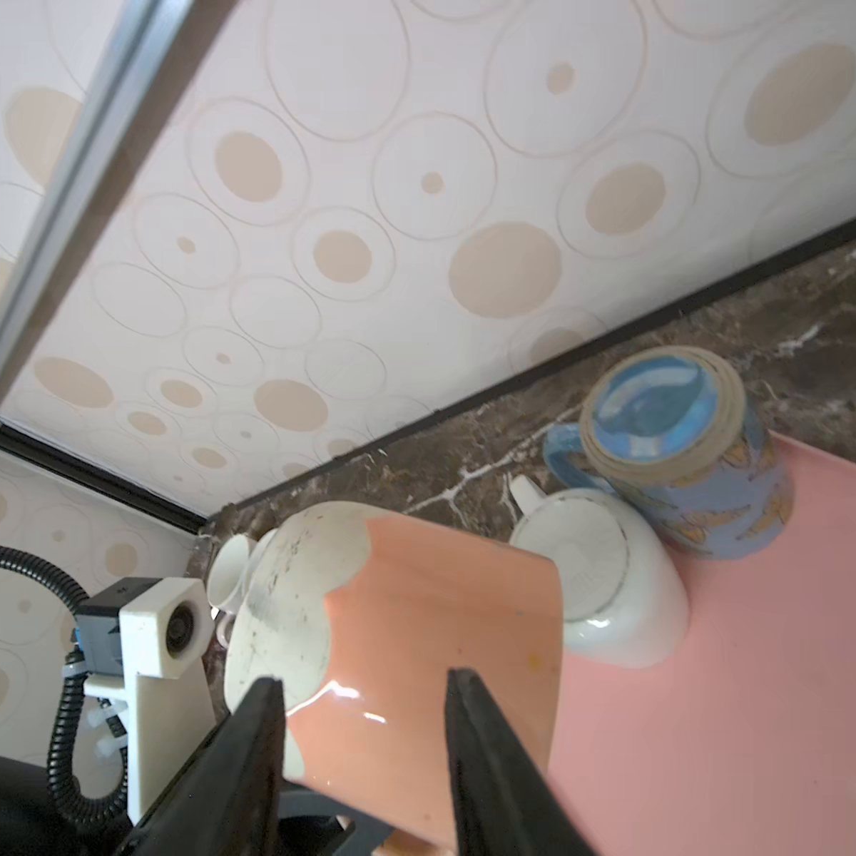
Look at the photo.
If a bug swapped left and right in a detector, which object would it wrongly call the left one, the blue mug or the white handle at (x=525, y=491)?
the blue mug
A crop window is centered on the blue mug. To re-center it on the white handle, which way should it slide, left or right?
left
